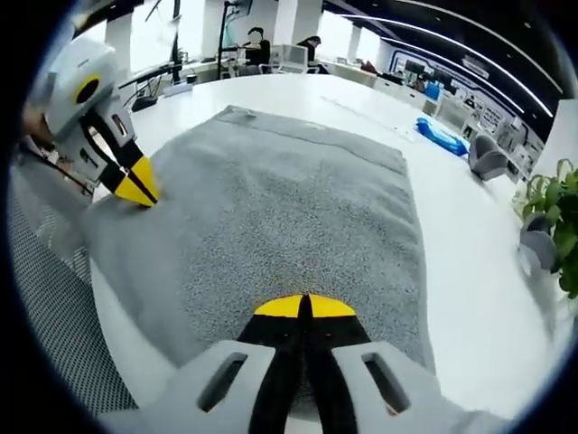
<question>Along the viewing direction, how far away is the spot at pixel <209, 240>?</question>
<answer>From the viewpoint of this photo, the spot at pixel <209, 240> is 5.5in away.</answer>
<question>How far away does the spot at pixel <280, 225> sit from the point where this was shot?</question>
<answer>From the viewpoint of this photo, the spot at pixel <280, 225> is 6.1in away.</answer>
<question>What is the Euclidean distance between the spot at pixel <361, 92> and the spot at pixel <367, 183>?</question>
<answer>A straight line from the spot at pixel <361, 92> to the spot at pixel <367, 183> would be 26.7in long.</answer>
